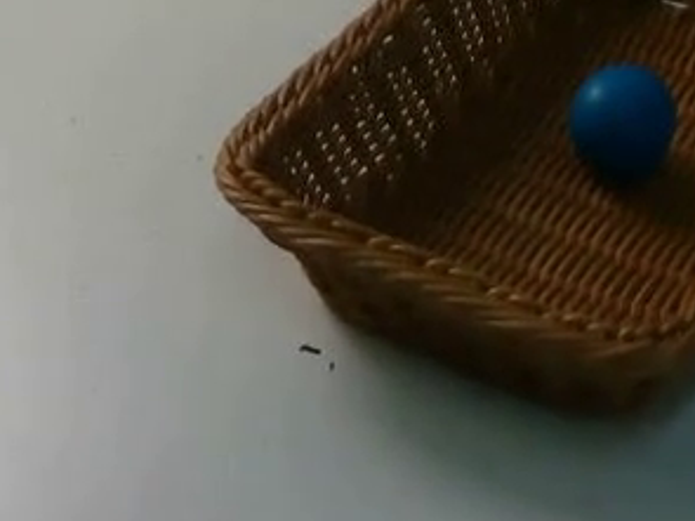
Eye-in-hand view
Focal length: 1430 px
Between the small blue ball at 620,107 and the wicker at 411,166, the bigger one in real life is the wicker.
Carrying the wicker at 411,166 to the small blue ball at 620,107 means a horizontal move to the right in the frame.
